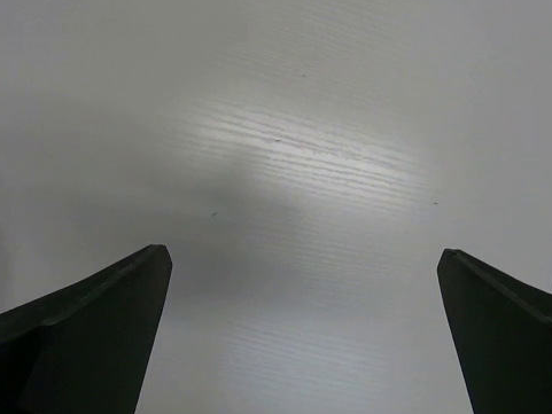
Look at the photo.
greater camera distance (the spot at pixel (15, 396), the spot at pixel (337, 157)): spot at pixel (337, 157)
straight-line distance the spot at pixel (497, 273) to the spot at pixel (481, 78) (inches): 10
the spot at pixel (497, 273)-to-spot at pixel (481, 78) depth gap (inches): 8
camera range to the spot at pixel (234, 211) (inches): 13
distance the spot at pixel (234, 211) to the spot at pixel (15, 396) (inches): 10
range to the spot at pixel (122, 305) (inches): 5
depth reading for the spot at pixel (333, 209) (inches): 13
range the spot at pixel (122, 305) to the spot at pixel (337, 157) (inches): 9
